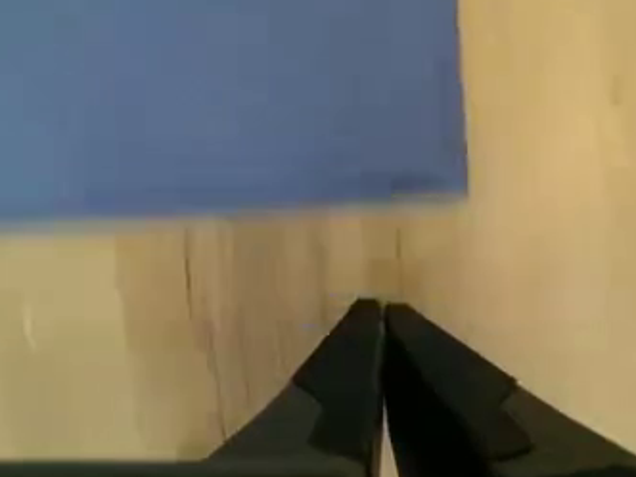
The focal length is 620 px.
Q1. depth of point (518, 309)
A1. Roughly 11.1 centimeters from the viewpoint.

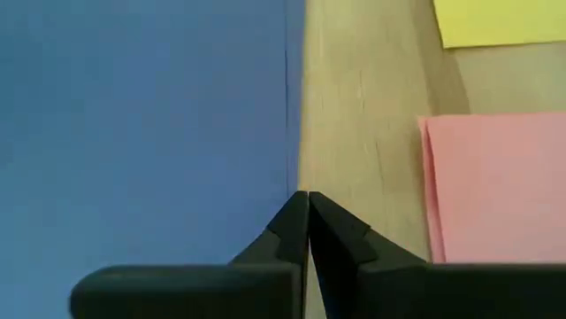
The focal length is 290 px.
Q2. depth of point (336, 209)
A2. Roughly 8.8 centimeters from the viewpoint.

